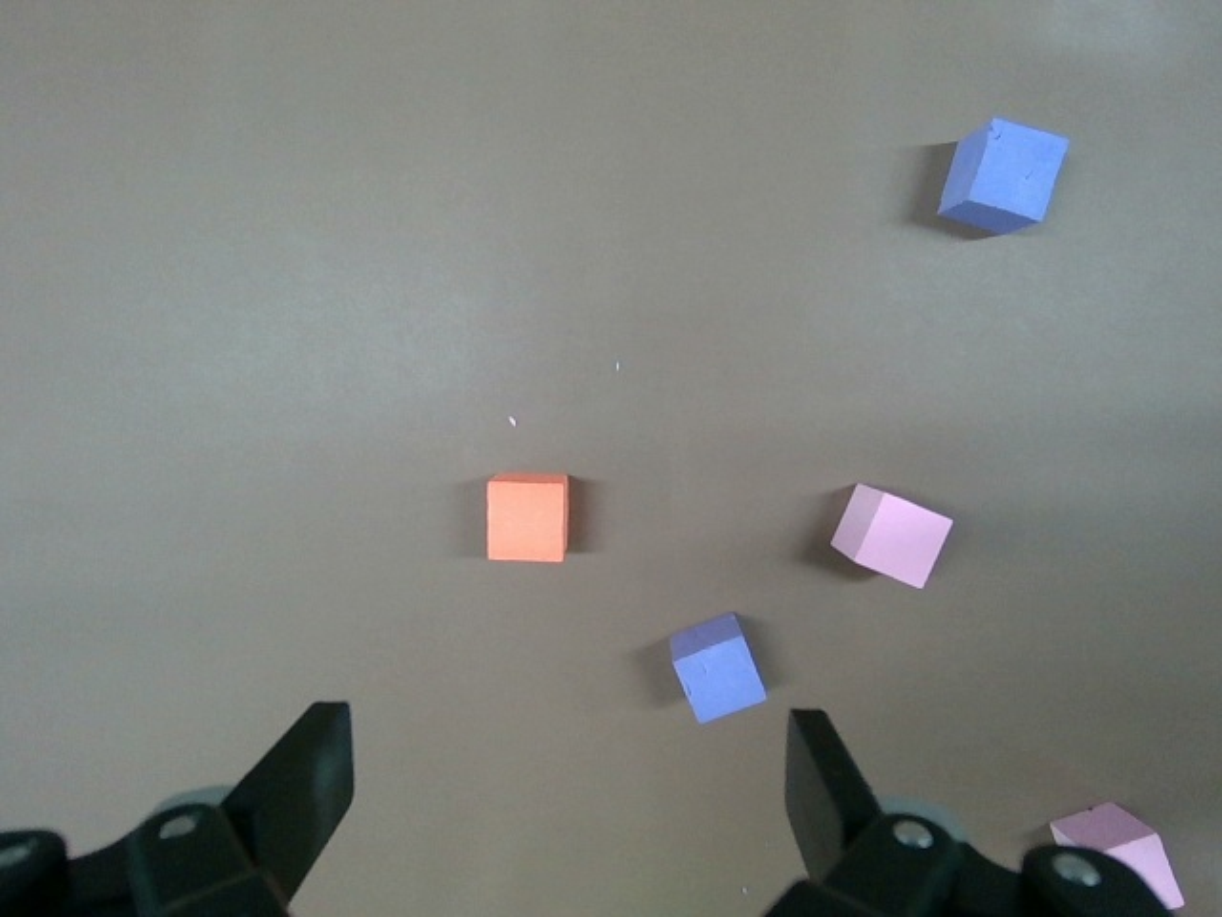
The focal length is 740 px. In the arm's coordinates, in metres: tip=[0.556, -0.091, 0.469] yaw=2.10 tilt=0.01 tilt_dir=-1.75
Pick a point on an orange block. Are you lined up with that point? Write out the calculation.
Orange block: pixel (527, 505)
Going straight down, the gripper lands at: (608, 492)
Error right in the image ≈ -0.062 m
Error up in the image ≈ -0.001 m
Image right, in the arm's axes = (cos(yaw), sin(yaw)) = (cos(2.10), sin(2.10)) = (-0.505, 0.863)
Image up, in the arm's axes = (-sin(yaw), cos(yaw)) = (-0.863, -0.505)
Move = error right · image right + error up · image up = -0.062 · (-0.505, 0.863) + (-0.001) · (-0.863, -0.505) = (0.032, -0.053) m
Target = tip + move = (0.556, -0.091) + (0.032, -0.053) = (0.588, -0.144) m
Length of the move = √(0.032² + (-0.053)²) = 0.062 m
Lined up (within 0.02 m)? 0.062 ≥ 0.02, so no
